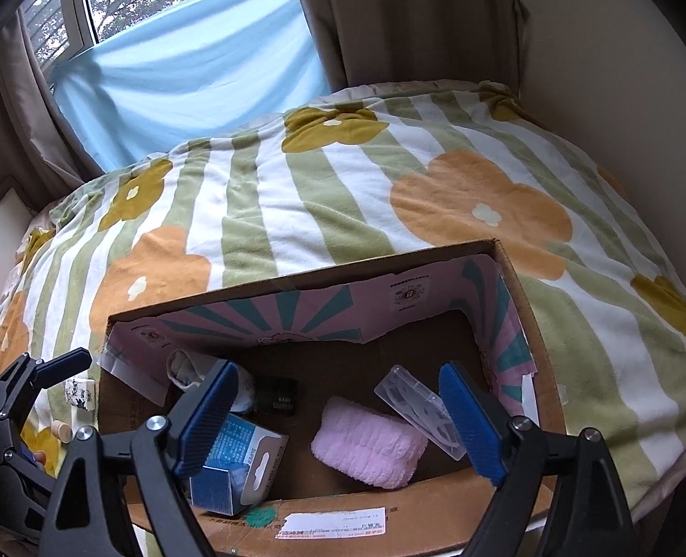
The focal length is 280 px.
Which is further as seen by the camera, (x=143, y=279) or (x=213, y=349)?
(x=143, y=279)

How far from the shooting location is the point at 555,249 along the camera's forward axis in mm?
306

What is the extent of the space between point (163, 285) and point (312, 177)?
0.299 meters

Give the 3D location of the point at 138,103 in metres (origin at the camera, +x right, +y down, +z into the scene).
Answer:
(-0.795, -0.702, 0.725)

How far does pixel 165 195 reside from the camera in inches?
21.18

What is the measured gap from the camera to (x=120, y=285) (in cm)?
36.7

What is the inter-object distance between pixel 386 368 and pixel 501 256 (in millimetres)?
130

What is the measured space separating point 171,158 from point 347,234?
2.102ft

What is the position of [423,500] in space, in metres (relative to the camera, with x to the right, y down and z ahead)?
(0.053, 0.140, 0.132)

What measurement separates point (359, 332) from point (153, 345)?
195 mm

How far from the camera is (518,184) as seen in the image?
380 millimetres

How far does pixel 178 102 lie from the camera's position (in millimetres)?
788

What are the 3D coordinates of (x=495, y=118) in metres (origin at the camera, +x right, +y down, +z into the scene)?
(0.393, -0.413, 0.561)

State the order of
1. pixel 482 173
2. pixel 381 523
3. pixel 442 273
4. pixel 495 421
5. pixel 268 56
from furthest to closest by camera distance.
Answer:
pixel 268 56, pixel 482 173, pixel 442 273, pixel 381 523, pixel 495 421

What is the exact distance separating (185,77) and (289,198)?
0.844 m

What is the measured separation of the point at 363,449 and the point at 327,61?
100.8cm

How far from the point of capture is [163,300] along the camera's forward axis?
0.324m

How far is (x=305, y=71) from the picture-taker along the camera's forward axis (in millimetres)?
828

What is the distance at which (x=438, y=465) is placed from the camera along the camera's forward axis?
0.168m

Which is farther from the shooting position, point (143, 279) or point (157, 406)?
point (143, 279)

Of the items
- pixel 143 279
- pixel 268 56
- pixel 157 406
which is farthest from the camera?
pixel 268 56

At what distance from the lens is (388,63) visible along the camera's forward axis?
717 millimetres

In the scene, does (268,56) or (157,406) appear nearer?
(157,406)
